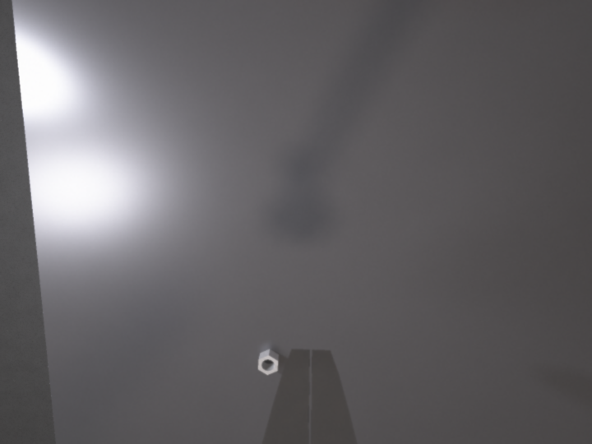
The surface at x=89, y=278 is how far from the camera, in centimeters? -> 18.1 centimetres
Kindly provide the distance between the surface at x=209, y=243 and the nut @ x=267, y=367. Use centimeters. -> 9.3 centimetres
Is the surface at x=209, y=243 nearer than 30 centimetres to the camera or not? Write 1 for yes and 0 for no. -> 1
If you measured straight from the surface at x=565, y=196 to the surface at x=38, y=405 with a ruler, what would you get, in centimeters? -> 163.0 centimetres
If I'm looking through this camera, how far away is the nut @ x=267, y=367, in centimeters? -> 18.9 centimetres
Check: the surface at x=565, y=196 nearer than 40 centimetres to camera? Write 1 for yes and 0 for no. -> 1
